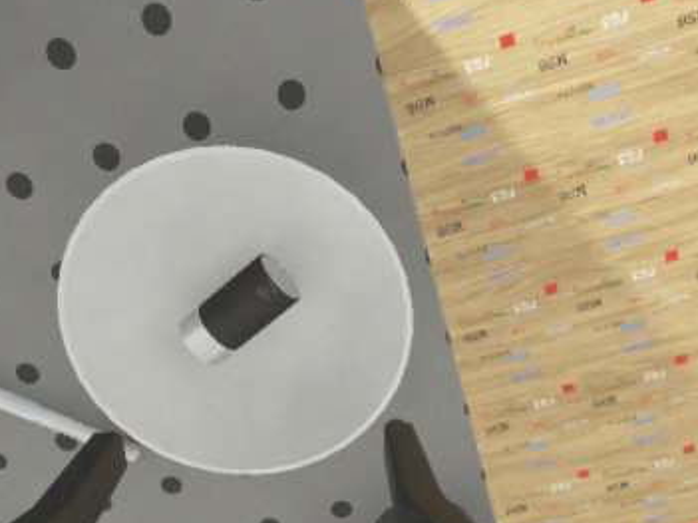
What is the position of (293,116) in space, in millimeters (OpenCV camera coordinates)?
(-30, -77, 272)

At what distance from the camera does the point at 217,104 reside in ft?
0.88

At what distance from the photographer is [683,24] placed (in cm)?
96.0

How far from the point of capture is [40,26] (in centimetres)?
25.7

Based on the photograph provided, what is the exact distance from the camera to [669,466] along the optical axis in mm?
1226

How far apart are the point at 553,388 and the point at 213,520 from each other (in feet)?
3.29

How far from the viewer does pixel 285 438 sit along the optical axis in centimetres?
28.0

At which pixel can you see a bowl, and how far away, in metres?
[185,257], 0.286 metres

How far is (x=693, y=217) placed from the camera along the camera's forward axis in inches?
41.64

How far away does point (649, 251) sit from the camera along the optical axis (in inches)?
42.34

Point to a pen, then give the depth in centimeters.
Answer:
(18, 404), 30.6 centimeters

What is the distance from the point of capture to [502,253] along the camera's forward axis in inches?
42.15

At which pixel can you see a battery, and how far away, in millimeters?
(239, 311), 261 millimeters

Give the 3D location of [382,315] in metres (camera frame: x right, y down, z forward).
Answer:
(0.018, 0.029, 0.268)
